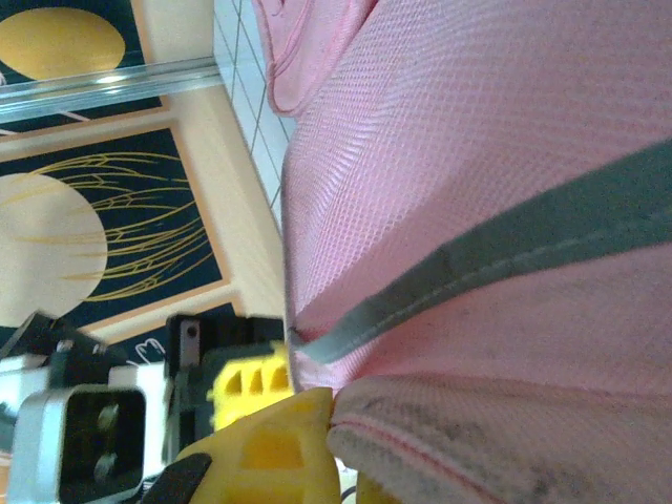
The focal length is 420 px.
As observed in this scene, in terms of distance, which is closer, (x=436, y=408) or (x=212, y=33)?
(x=436, y=408)

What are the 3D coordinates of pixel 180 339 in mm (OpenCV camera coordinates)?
(-82, 44, 219)

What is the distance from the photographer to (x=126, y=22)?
0.649 metres

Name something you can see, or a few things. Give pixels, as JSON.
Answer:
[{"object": "grey strap", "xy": [494, 263]}]

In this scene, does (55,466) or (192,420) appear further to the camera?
(192,420)

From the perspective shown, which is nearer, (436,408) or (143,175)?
(436,408)

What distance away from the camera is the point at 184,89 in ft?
2.619

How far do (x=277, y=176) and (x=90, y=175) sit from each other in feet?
1.191

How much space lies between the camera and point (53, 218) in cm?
69.1

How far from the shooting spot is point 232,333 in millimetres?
236

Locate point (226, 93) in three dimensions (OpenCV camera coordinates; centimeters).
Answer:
(-21.8, -32.4, 82.4)

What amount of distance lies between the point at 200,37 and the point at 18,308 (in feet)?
1.790

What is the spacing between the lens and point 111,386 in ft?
0.567

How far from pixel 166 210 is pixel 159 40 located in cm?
29.1

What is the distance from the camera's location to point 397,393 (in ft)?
0.268

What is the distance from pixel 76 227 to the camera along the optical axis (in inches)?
27.53

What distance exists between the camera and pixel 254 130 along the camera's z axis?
25.44 inches

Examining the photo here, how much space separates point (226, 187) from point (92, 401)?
656 mm
